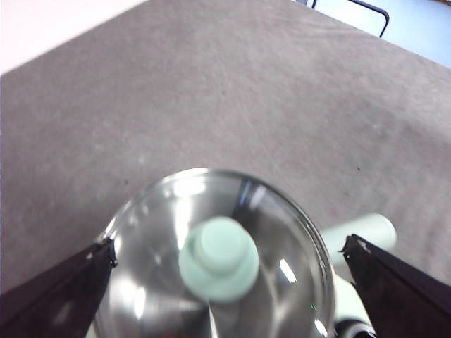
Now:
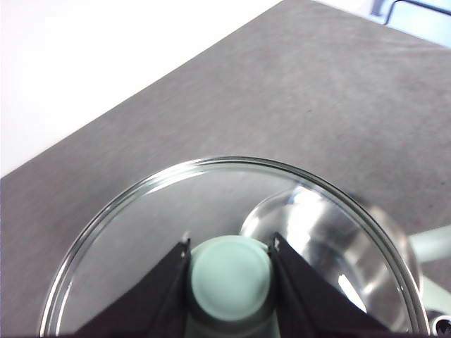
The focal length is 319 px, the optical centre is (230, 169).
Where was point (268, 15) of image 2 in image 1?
out of view
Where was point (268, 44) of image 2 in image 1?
[181, 18]
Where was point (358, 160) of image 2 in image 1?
[273, 147]
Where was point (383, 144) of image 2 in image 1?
[300, 129]
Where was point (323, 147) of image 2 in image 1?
[237, 133]
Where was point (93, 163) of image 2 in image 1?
out of view
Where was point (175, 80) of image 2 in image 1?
[65, 54]
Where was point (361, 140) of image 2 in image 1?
[277, 125]
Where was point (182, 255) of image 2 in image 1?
on the gripper
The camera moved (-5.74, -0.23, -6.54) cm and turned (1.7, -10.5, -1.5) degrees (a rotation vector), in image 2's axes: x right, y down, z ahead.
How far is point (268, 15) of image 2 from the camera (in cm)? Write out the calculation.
Same point in image 1: out of view, so can't triangulate
Depth: about 81.3 cm
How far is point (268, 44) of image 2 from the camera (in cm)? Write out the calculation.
Same point in image 1: (181, 18)
Lens distortion: small
Without the rotation = (181, 18) rotated by (-1.7, 10.5, 1.5) degrees = (244, 30)
Disparity in x = 244 - 268 = -24 px
Pixels from centre = 244 - 230 = 14 px
Depth = (focal length * move right - pixels from centre * move ahead) / disparity = (319 * (-5.74) - 14 * (-6.54)) / (-24) = (-1831.06 - (-91.56)) / (-24) = -1739.5 / (-24) = 72.5 cm
